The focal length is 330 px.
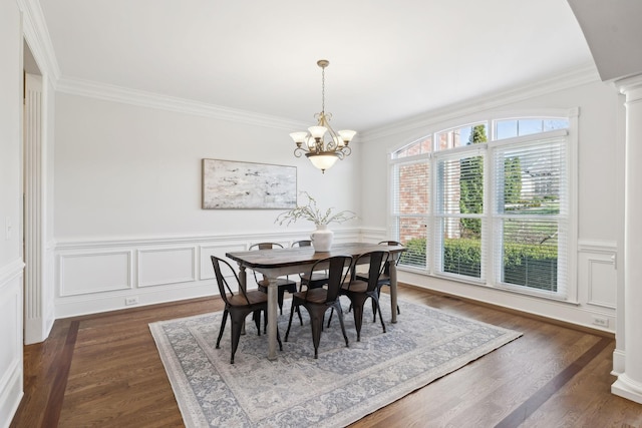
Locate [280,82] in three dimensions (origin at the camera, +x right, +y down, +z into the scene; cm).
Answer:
(-47, -153, 383)

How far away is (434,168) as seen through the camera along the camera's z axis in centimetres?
511

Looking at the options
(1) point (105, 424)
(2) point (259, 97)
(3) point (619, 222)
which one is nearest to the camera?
(1) point (105, 424)

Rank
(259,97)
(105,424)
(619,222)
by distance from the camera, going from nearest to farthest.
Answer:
(105,424), (619,222), (259,97)

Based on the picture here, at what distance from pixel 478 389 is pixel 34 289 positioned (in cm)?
398

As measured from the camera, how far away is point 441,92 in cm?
416

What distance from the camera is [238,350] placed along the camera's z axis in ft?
9.71

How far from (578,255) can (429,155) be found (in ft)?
7.73

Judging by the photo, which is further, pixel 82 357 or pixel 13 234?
pixel 82 357

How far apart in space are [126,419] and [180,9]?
2.82 meters

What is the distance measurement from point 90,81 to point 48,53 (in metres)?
0.76

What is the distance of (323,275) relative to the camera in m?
4.14

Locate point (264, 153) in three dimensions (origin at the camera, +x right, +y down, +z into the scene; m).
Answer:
(-0.90, -0.96, 5.23)

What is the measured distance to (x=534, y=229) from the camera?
3.98m

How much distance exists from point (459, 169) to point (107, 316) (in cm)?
502

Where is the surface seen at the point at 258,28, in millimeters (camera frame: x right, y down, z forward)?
(-515, -1524, 2697)

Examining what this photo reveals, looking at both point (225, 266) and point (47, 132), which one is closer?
point (47, 132)

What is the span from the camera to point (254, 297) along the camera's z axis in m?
2.93

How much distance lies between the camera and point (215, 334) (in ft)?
11.0

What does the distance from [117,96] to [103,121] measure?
1.17 ft

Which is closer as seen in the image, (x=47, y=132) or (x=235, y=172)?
(x=47, y=132)

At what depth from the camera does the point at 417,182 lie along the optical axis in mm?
5430

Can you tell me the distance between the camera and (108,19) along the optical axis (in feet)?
8.44
